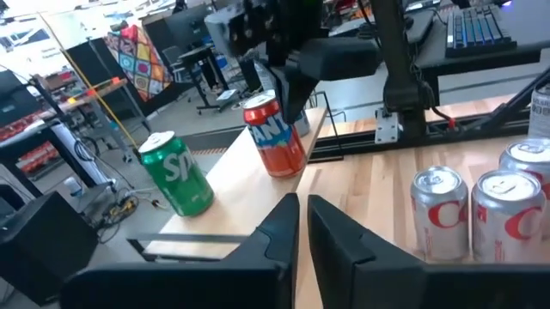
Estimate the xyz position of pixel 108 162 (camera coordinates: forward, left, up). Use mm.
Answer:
(4034, 2464, -81)

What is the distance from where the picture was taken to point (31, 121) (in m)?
2.802

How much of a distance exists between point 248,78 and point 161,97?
223.5 cm

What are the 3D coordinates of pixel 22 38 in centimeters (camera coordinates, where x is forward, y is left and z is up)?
(413.5, 381.6, 178.3)

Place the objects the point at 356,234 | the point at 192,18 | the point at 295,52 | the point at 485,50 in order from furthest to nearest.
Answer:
the point at 192,18, the point at 485,50, the point at 295,52, the point at 356,234

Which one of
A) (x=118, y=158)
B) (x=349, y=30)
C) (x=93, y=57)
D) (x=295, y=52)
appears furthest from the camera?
(x=93, y=57)

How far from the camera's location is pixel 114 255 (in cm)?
216.9

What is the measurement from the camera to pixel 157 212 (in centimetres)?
249.4

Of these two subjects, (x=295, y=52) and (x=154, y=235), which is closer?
(x=295, y=52)

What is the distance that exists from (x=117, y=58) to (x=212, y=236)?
598.2 centimetres

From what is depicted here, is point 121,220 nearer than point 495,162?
No

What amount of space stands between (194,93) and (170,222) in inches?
224.12

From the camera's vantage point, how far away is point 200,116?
175.93 inches

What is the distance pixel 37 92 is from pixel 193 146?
65.11 inches

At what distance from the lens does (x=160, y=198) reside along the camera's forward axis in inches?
105.65

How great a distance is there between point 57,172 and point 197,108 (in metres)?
2.222

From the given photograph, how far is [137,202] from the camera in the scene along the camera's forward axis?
2770mm

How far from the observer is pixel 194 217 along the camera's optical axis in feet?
1.380

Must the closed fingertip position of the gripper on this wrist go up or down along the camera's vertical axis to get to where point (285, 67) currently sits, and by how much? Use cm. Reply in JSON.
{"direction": "up", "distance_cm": 10.8}

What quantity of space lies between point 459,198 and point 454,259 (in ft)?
0.341

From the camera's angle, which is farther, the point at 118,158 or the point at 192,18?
the point at 118,158

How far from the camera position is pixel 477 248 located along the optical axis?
1.142ft

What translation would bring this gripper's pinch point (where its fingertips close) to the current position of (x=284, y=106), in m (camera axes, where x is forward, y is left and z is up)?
(0.205, 0.002, 0.077)

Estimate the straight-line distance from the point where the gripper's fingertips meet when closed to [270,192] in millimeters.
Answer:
302

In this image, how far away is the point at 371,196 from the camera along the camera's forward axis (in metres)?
0.538

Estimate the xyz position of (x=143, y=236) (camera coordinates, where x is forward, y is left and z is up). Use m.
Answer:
(0.363, 0.175, -0.104)

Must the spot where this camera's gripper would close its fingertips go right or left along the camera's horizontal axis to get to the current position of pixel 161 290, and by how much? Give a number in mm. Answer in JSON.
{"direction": "left", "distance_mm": 25}
